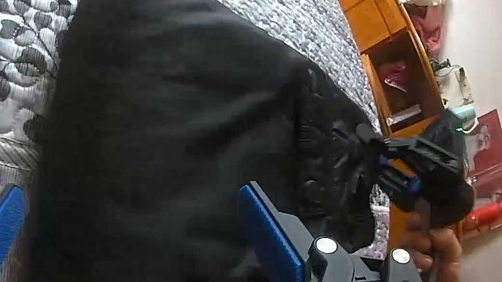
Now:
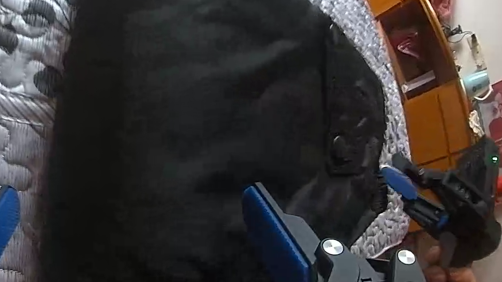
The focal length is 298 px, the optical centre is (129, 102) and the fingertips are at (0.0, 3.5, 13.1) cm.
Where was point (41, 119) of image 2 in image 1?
[29, 165]
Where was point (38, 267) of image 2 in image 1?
out of view
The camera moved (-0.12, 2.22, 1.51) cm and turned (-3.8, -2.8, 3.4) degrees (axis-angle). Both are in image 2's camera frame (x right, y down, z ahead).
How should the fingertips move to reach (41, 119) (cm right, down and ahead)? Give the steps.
In image 1: (29, 165)
Lens distortion: too large to triangulate
Depth by eye ≈ 17.9 cm
Right of the camera ≈ -5.5 cm
Down from the camera ≈ 1.1 cm
From the fingertips = (right, down, depth) - fingertips = (-5.5, 1.1, 17.9) - (0.0, 3.5, 13.1) = (-5.5, -2.4, 4.8) cm
Is that point where the fingertips would close? no
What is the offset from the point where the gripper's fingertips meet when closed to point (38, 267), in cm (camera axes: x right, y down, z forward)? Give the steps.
In image 1: out of view, so can't triangulate
Depth by eye ≈ 15.1 cm
Right of the camera ≈ -5.4 cm
Down from the camera ≈ 9.8 cm
From the fingertips = (right, down, depth) - fingertips = (-5.4, 9.8, 15.1) - (0.0, 3.5, 13.1) = (-5.4, 6.3, 2.0) cm
Is that point where the fingertips would close? no
